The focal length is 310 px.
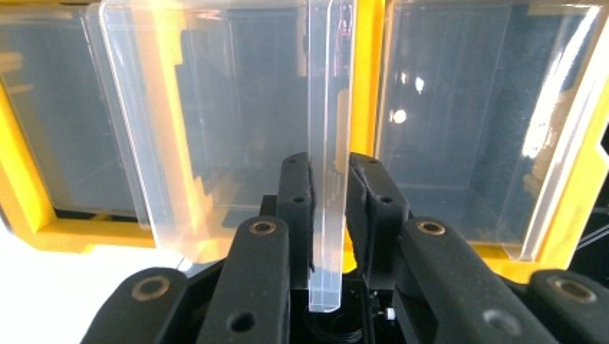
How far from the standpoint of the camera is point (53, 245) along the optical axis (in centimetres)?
18.4

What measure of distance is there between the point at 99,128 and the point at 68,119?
0.02 metres

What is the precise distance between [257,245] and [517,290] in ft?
0.17

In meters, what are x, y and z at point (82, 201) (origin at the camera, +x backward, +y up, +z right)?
(-0.185, -0.018, -0.132)

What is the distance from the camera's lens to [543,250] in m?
0.15

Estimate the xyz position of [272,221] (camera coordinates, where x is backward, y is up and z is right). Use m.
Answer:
(-0.074, -0.012, -0.007)

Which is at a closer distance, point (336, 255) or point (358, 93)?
point (336, 255)

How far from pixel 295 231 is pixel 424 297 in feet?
0.11

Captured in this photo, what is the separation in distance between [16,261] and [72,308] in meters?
0.07

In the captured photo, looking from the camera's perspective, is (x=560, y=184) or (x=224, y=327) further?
(x=560, y=184)

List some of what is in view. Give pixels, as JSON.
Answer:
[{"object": "clear drawer", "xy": [326, 144]}]

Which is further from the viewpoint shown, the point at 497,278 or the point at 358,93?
the point at 358,93

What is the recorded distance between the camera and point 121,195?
178mm

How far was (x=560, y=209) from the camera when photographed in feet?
0.46

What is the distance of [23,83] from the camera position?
0.16 metres

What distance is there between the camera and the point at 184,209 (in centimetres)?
17.2

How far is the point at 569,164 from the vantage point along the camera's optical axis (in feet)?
0.45

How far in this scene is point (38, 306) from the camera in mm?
214
